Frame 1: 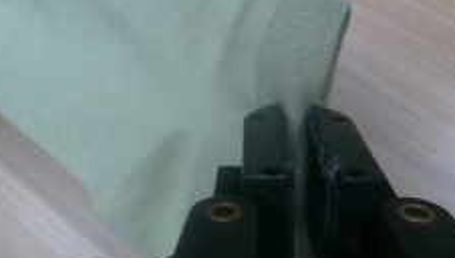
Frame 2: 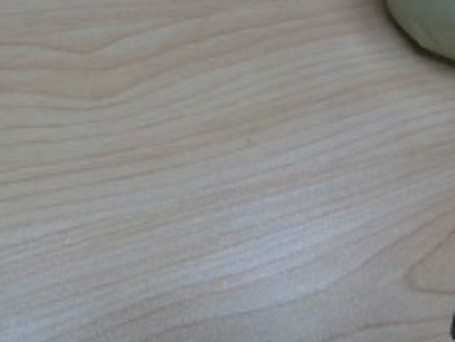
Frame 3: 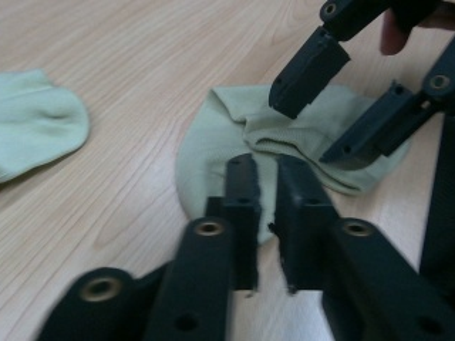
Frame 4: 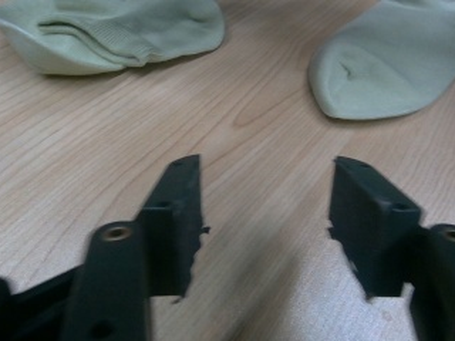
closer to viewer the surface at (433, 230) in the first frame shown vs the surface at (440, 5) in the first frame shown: The surface at (433, 230) in the first frame shown
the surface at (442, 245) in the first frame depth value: 2.5 in
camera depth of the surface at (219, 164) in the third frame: 6.0 in
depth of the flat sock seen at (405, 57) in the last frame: 7.4 in
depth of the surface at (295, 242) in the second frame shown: 6.0 in
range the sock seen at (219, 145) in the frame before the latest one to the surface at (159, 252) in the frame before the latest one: 2.4 in
